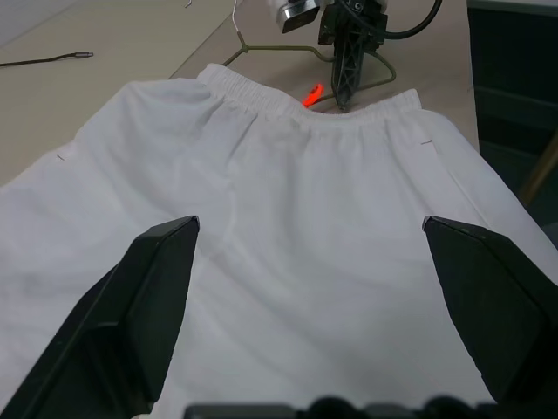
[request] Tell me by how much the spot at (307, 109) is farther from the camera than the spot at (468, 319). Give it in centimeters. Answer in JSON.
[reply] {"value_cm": 28.8}
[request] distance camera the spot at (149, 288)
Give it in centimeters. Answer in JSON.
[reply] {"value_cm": 6.8}
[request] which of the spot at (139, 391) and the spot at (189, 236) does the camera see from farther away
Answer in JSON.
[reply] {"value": "spot at (189, 236)"}
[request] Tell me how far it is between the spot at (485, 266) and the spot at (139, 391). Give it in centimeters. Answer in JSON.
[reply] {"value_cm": 7.8}
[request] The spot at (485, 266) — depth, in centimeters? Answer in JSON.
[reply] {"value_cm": 7.5}
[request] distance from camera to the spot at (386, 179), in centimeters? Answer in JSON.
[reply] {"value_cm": 28.9}
